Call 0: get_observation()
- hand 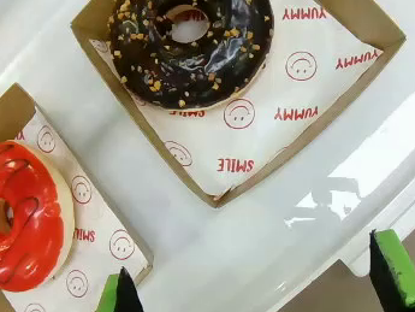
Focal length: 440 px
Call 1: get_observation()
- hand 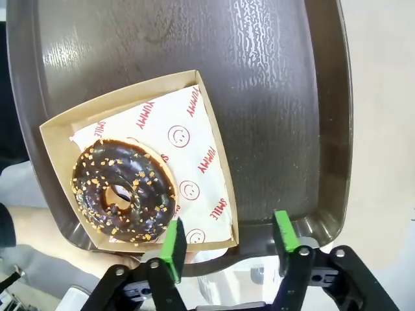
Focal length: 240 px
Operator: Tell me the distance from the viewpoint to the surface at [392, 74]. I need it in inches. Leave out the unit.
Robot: 12.3
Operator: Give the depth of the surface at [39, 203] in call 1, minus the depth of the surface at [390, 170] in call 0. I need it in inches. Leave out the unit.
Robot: 60.9
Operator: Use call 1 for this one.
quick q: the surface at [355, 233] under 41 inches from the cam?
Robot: Yes.
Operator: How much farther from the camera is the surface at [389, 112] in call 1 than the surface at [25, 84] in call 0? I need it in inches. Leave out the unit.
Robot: 2.4
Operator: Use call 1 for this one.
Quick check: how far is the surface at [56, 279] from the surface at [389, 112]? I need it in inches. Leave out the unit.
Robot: 132.1
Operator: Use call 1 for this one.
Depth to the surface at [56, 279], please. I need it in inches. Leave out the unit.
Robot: 88.6
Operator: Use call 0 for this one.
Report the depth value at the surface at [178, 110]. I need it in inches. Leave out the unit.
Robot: 9.8
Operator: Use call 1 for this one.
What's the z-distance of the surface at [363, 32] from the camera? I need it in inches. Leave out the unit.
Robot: 11.7
